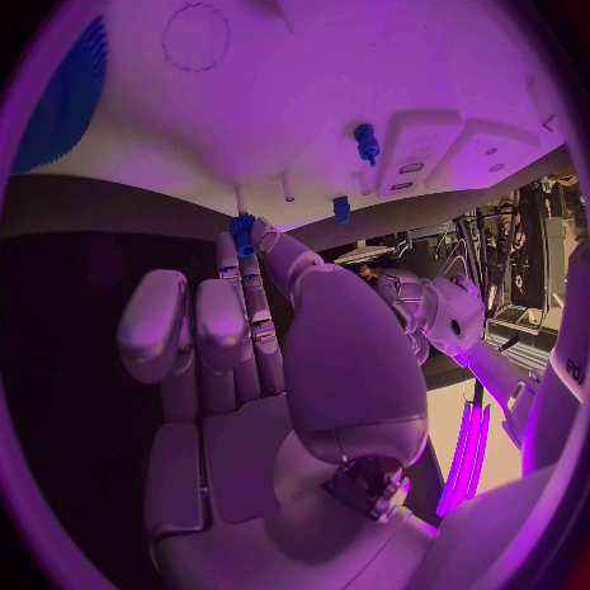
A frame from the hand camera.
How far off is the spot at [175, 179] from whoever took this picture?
9.9 cm.
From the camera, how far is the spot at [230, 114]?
6.8 cm.
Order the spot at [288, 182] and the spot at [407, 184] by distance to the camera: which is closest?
The spot at [288, 182].
